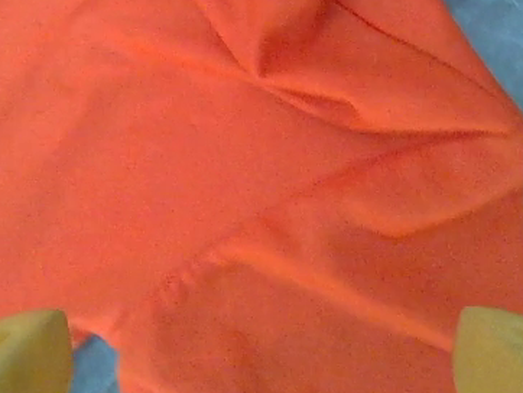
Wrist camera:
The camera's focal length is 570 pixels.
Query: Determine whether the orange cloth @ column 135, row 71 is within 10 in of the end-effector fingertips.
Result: yes
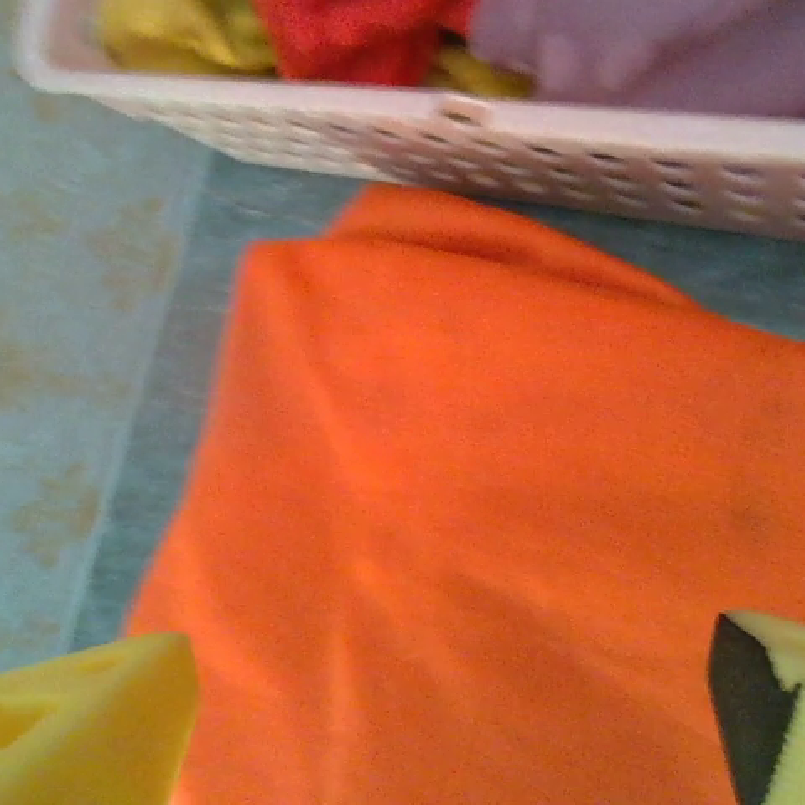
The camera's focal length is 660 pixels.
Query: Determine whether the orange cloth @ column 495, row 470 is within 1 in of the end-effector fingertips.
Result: no
